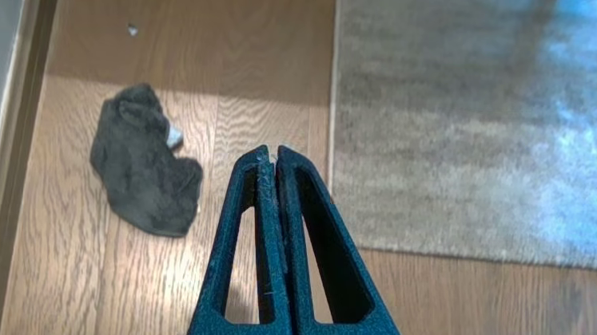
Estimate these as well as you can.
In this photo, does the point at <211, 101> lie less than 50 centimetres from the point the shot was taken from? no
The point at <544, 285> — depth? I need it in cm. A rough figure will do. 73
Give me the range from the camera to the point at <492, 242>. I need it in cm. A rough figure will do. 73
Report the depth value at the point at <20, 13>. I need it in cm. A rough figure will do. 62
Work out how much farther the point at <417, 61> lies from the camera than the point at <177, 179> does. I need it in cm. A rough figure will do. 13
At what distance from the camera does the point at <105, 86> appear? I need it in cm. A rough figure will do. 69
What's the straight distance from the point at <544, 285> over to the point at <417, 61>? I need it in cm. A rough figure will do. 35
